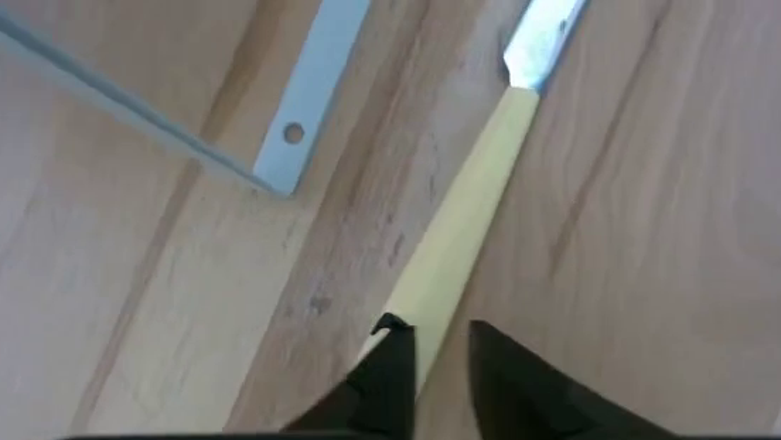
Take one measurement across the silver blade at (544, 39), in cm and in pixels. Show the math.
True size ~ 1.4 cm
Endpoints: (518, 25), (562, 48)
Apparent size = sqrt((562 - 518)**2 + (48 - 25)**2) = 50 px
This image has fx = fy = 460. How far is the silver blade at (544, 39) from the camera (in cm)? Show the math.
Distance = focal length * true size / apparent size = 460 * 1.4 / 50 = 12.9 cm
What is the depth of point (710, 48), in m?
0.13
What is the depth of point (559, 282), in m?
0.12
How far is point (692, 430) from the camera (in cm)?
11.7
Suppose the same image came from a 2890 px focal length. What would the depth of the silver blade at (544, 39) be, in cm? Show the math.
Distance = focal length * true size / apparent size = 2890 * 1.4 / 50 = 80.9 cm
